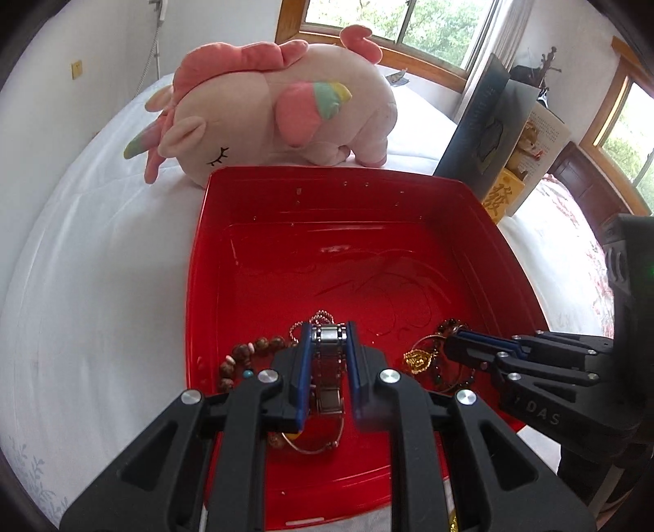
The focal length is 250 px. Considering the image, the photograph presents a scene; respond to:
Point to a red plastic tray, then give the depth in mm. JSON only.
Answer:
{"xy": [204, 262], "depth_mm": 151}

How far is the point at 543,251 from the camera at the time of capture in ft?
1.053

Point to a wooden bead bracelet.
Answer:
[245,352]

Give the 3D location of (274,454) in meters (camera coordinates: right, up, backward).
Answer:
(-0.035, -0.120, -0.128)

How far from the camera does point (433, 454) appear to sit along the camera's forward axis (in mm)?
44

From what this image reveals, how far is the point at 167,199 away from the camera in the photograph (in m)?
0.232

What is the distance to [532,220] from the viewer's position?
1.225 feet

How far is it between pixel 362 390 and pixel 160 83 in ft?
3.124

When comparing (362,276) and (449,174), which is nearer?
(362,276)

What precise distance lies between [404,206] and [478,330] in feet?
0.486

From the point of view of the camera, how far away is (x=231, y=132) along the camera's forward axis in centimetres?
18.0

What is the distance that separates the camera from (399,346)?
0.190 m

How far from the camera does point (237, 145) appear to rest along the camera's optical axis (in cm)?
19.2

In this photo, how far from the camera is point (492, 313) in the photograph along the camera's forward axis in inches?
8.04

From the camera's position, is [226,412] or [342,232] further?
[342,232]

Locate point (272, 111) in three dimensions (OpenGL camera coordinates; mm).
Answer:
(-50, 140, -187)

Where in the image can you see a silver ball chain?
[323,316]

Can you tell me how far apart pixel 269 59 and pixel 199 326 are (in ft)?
0.750

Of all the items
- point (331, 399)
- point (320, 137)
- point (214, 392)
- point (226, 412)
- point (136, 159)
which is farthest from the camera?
point (136, 159)

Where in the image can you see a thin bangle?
(315, 449)

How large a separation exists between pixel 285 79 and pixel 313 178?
0.108 m

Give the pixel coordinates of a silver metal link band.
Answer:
[329, 362]
